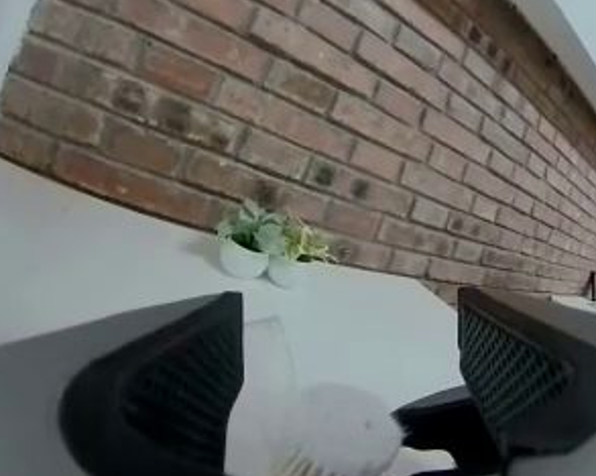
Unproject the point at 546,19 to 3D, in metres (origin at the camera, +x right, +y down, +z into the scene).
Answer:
(0.548, -0.454, 0.420)

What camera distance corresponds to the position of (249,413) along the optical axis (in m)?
0.227

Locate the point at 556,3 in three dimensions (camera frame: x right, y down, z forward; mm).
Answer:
(519, -444, 356)

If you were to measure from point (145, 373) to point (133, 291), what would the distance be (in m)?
0.262

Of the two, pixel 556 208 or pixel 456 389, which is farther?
pixel 556 208

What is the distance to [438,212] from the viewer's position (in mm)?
629

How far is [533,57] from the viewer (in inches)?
22.21

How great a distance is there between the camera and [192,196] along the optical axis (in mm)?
458

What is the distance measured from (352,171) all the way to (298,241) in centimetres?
19.8

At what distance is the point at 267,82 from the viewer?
42.1cm

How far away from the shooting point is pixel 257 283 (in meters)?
0.405

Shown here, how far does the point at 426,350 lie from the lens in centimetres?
39.7

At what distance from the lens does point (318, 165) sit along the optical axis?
0.500m

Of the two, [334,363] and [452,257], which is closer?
[334,363]

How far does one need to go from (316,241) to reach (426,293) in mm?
313

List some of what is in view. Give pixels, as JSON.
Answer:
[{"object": "container", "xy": [320, 450]}, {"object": "lid", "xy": [259, 357]}]

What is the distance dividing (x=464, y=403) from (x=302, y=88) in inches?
17.42

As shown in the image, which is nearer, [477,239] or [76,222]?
[76,222]
